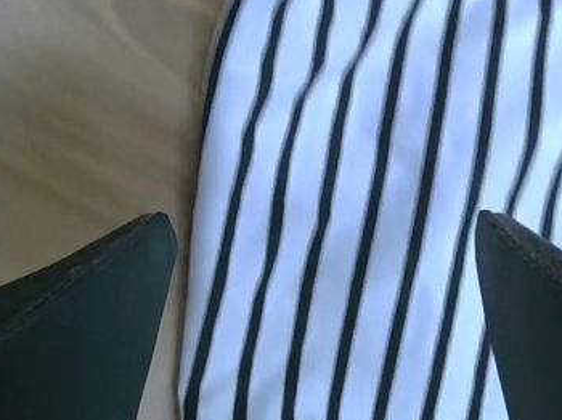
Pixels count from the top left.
What is the distance that the fingertips are from the striped fabric at x=395, y=93? Reply in plain English. -> Distance from the fingertips to the striped fabric at x=395, y=93: 11.8 cm.
